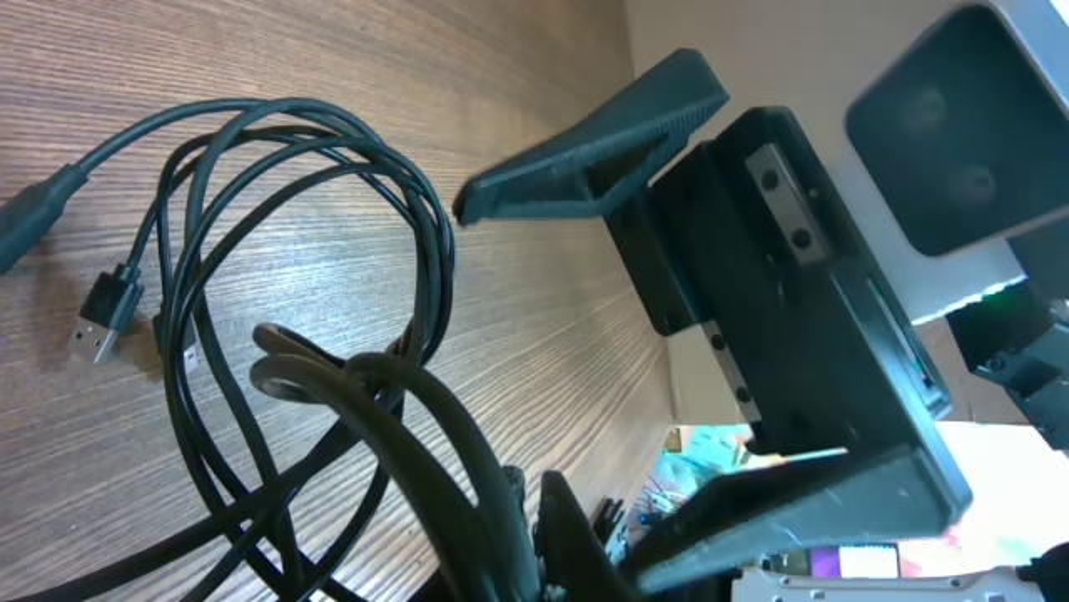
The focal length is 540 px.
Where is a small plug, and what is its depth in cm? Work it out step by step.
Pixel: (109, 306)
Edges: (87, 358), (126, 265)
Apparent size = sqrt((126 - 87)^2 + (358 - 265)^2) = 101 px
Actual size ≈ 3.6 cm
Distance from the camera = focal length * actual size / apparent size = 540 * 3.6 / 101 = 19.2 cm
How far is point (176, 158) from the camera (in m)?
0.209
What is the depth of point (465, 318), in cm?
40.1
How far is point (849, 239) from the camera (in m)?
0.143
